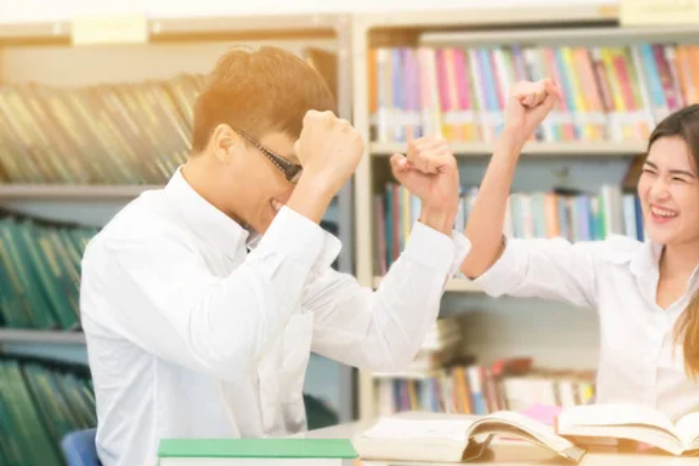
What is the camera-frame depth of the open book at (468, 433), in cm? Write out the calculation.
Edge pixels: (353, 445), (581, 448)
True size parallel to the image plane ≈ 30.1 cm
Size in the image = √((581 - 353)² + (448 - 445)²) = 228 px
Focal length ≈ 2520 px
Distance = focal length · true size / size in the image = 2520 · 30.1 / 228 = 332.7 cm
